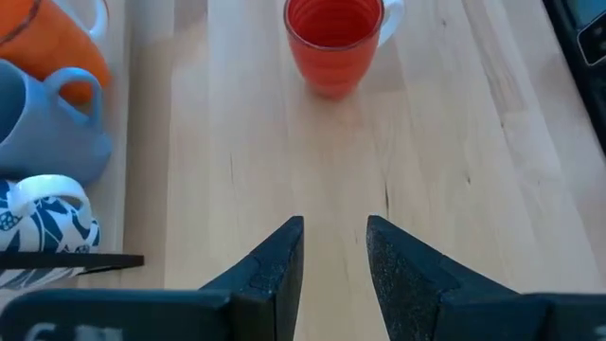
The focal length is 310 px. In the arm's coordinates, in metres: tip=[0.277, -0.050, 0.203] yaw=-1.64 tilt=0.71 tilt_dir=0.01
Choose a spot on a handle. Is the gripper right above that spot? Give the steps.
Handle: pixel (36, 188)
Going straight down, the gripper lands at: (332, 266)
Gap right in the image ≈ -0.194 m
Gap up in the image ≈ 0.042 m
Image right, in the arm's axes = (cos(yaw), sin(yaw)) = (cos(-1.64), sin(-1.64)) = (-0.069, -0.998)
Image up, in the arm's axes = (-sin(yaw), cos(yaw)) = (0.998, -0.069)
Move = gap right × image right + gap up × image up = -0.194 × (-0.069, -0.998) + 0.042 × (0.998, -0.069) = (0.055, 0.191) m
New position = tip + move = (0.277, -0.050) + (0.055, 0.191) = (0.332, 0.141) m
Distance to move = √(0.055² + 0.191²) = 0.199 m
Lined up (within 0.02 m)? 0.199 ≥ 0.02, so no
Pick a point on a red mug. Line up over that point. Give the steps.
Red mug: pixel (337, 28)
Going straight down, the gripper lands at: (332, 266)
Gap right in the image ≈ 0.012 m
Gap up in the image ≈ 0.225 m
Image right, in the arm's axes = (cos(yaw), sin(yaw)) = (cos(-1.64), sin(-1.64)) = (-0.069, -0.998)
Image up, in the arm's axes = (-sin(yaw), cos(yaw)) = (0.998, -0.069)
Move = gap right × image right + gap up × image up = 0.012 × (-0.069, -0.998) + 0.225 × (0.998, -0.069) = (0.224, -0.028) m
New position = tip + move = (0.277, -0.050) + (0.224, -0.028) = (0.501, -0.078) m
Distance to move = √(0.224² + (-0.028)²) = 0.226 m
Lined up already (within 0.02 m)? 0.226 ≥ 0.02, so no
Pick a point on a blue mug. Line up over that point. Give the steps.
Blue mug: pixel (55, 142)
Going straight down, the gripper lands at: (332, 266)
Gap right in the image ≈ -0.216 m
Gap up in the image ≈ 0.087 m
Image right, in the arm's axes = (cos(yaw), sin(yaw)) = (cos(-1.64), sin(-1.64)) = (-0.069, -0.998)
Image up, in the arm's axes = (-sin(yaw), cos(yaw)) = (0.998, -0.069)
Move = gap right × image right + gap up × image up = -0.216 × (-0.069, -0.998) + 0.087 × (0.998, -0.069) = (0.102, 0.210) m
New position = tip + move = (0.277, -0.050) + (0.102, 0.210) = (0.379, 0.160) m
Distance to move = √(0.102² + 0.210²) = 0.233 m
Lined up already (within 0.02 m)? 0.233 ≥ 0.02, so no
